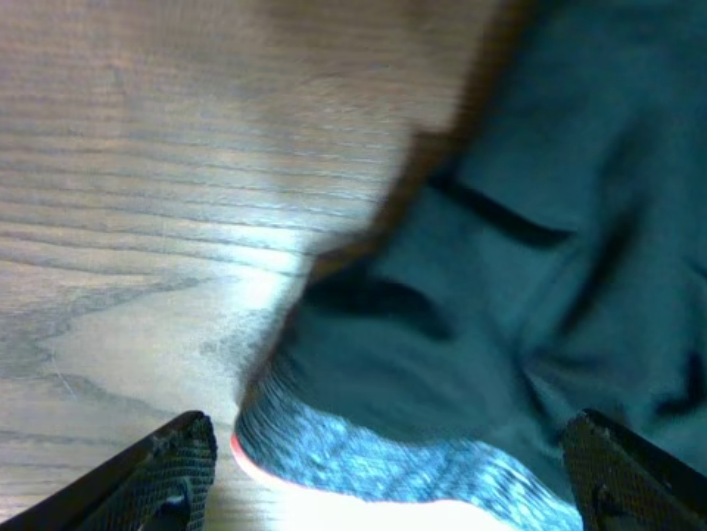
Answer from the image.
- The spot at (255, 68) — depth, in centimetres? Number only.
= 17.6
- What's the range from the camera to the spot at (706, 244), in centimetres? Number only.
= 19.5
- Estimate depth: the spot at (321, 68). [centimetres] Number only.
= 17.6
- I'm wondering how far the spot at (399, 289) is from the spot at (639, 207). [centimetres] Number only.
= 10.6
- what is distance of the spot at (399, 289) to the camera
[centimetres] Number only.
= 17.3
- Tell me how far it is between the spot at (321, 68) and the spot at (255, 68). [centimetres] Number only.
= 2.4
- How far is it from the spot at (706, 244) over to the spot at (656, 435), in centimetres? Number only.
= 9.0
